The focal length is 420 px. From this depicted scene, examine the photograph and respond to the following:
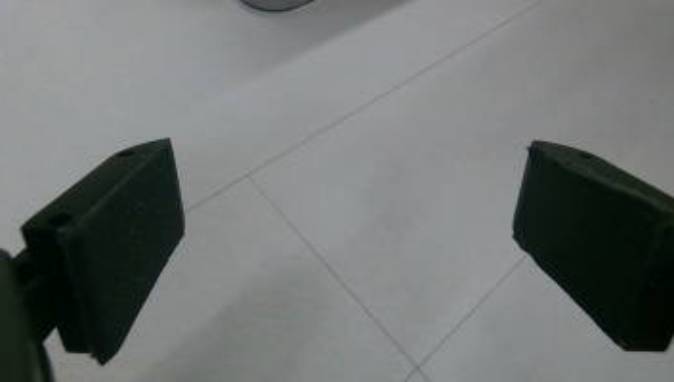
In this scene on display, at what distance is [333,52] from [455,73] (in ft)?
0.206

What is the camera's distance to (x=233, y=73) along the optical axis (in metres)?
0.193

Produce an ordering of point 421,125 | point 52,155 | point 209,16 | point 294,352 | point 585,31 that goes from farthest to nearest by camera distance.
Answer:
point 585,31
point 209,16
point 421,125
point 52,155
point 294,352

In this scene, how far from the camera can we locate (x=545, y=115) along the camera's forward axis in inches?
8.10

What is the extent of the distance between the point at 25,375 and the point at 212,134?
134 millimetres

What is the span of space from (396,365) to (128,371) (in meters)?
0.082

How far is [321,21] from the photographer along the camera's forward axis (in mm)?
222

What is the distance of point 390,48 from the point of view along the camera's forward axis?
0.713ft

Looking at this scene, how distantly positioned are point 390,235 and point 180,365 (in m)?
0.084

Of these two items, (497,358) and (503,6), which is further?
(503,6)

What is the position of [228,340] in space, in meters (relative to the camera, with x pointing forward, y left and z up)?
(0.128, 0.034, -0.047)

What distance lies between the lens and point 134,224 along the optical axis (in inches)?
3.22

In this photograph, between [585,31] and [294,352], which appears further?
[585,31]

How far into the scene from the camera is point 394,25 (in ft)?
0.749

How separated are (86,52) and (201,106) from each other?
63 mm

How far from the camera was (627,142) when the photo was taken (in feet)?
0.666

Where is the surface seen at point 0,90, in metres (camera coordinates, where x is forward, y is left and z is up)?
(0.170, 0.143, 0.043)

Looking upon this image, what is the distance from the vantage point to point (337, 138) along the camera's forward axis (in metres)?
0.180

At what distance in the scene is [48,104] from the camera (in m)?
0.169

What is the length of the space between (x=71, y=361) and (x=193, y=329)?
0.117 ft

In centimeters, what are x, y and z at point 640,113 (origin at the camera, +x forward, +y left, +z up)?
(21.6, -15.4, 3.9)

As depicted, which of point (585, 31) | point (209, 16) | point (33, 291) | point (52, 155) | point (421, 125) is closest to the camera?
point (33, 291)

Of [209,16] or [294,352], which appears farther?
[209,16]
